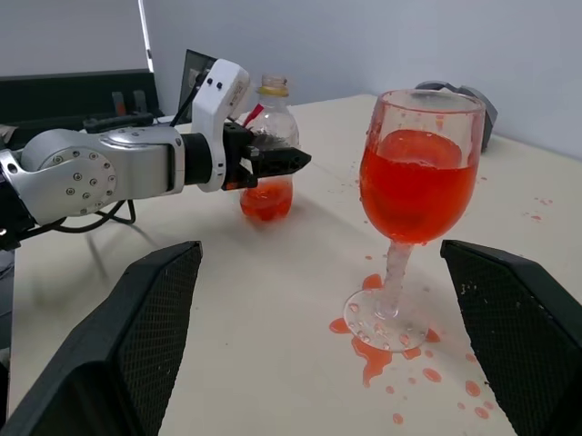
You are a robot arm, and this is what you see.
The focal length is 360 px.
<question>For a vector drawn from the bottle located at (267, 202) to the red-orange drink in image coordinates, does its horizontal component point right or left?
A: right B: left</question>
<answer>A</answer>
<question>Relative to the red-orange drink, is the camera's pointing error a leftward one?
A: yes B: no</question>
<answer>A</answer>
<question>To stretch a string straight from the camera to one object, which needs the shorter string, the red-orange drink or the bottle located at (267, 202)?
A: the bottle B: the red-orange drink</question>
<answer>B</answer>
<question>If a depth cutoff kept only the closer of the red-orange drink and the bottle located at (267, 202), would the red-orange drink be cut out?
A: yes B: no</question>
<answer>B</answer>
